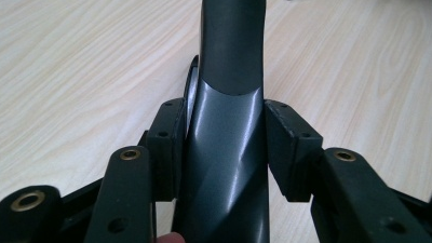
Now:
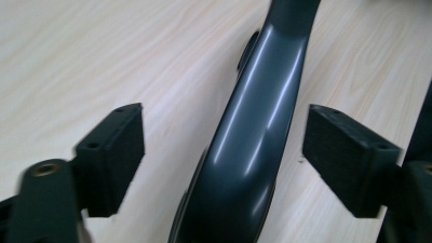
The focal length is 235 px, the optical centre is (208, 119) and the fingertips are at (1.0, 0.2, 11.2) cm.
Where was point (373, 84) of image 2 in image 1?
[400, 87]
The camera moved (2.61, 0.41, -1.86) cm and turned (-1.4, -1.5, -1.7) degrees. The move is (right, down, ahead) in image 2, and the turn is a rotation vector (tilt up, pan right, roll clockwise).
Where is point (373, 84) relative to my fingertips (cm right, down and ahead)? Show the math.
Same point in image 1: (400, 87)
Lens distortion: small
With the camera's turn undone = (400, 87) rotated by (1.4, 1.5, 1.7) degrees = (412, 86)
Parallax in x = 412 - 373 = 39 px
Pixels from centre = 412 - 208 = 204 px
Depth = (focal length * move right - pixels from centre * move ahead) / parallax = (235 * 2.61 - 204 * (-1.86)) / 39 = (613.35 - (-379.44)) / 39 = 992.79 / 39 = 25.5 cm
Right of the camera ≈ 18.1 cm
Down from the camera ≈ -3.7 cm
From the fingertips = (right, down, depth) - fingertips = (18.1, -3.7, 25.5) - (1.0, 0.2, 11.2) = (17.1, -3.9, 14.3) cm
Between the fingers? no
